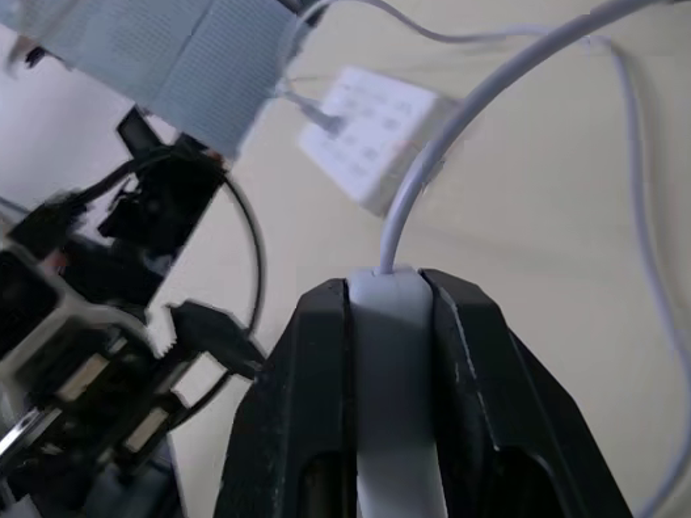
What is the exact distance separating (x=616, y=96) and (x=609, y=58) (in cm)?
2.8

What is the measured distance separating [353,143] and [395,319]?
31.0cm

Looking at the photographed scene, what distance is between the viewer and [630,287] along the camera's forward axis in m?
0.202

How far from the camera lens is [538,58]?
87 mm

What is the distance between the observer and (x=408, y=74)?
41.5cm

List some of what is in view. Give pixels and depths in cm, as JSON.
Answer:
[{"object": "switch", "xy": [390, 457], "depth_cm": 8.4}]

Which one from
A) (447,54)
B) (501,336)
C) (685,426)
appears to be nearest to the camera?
(501,336)

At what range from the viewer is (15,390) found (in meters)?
0.202

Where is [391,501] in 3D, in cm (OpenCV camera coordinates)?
(0.7, 4.0, 8.6)

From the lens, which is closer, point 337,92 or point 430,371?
point 430,371

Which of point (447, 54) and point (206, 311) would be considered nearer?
point (206, 311)

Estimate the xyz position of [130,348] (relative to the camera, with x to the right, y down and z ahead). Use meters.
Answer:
(-0.090, 0.037, 0.215)

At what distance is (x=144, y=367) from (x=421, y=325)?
16.8 centimetres

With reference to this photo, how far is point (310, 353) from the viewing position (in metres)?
0.068

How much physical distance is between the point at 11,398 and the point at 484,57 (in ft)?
1.076

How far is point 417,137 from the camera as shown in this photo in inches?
12.73

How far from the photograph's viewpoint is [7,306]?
188 millimetres

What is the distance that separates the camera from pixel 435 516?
3.38 inches
